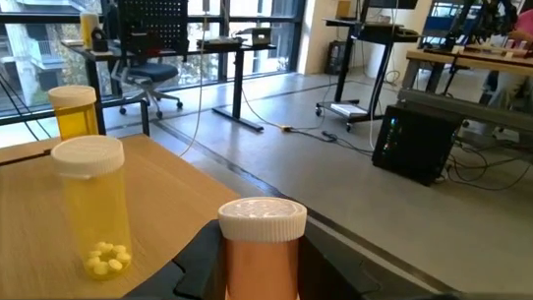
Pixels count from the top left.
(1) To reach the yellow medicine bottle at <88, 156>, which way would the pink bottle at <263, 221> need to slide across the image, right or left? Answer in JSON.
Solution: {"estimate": "left"}
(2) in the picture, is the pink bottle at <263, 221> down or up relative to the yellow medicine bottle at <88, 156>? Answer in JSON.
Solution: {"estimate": "down"}
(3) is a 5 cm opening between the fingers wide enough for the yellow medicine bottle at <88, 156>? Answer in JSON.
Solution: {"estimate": true}
